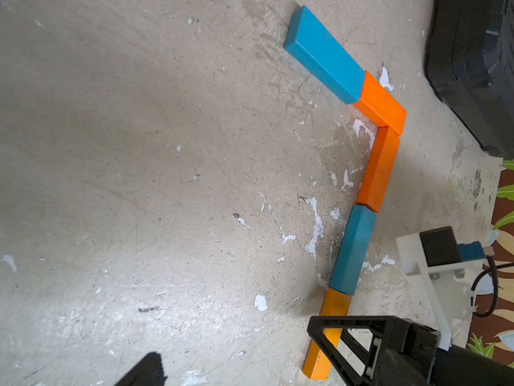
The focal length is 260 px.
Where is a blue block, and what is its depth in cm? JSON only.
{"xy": [311, 44], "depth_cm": 21.0}
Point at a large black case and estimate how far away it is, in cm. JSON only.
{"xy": [489, 64], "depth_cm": 30.5}
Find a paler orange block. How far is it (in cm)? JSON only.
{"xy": [336, 303], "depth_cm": 27.3}
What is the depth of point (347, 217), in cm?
29.0
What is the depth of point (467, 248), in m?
0.217
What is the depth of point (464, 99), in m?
0.362
